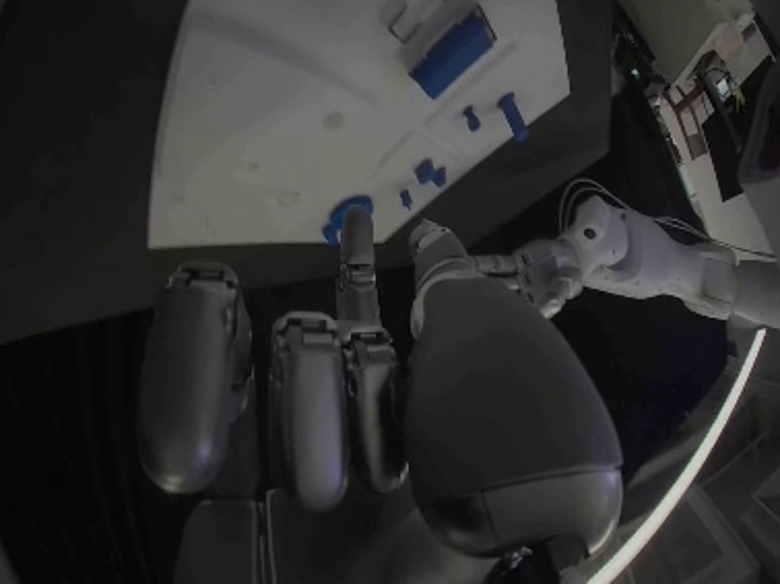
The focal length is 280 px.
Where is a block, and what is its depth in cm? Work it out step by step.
Location: (452, 52)
Edges: (441, 39), (467, 66)
Span in the image = √((467 − 441)² + (66 − 39)²) = 37 px
Actual span ≈ 2.5 cm
Distance = focal length × actual span ÷ span in the image = 280 × 2.5 ÷ 37 = 18.9 cm
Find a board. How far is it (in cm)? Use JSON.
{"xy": [291, 89], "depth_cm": 17.9}
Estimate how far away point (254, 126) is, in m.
0.188
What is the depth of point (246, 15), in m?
0.118
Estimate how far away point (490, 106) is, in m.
0.299
